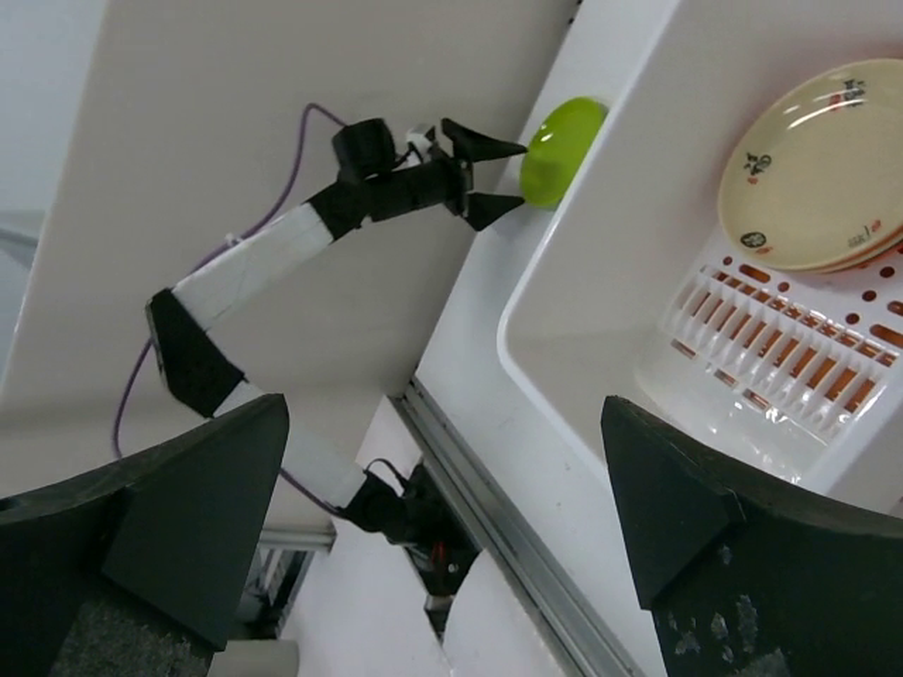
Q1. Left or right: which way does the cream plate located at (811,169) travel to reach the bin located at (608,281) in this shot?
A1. left

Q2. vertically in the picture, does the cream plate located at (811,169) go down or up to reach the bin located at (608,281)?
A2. down

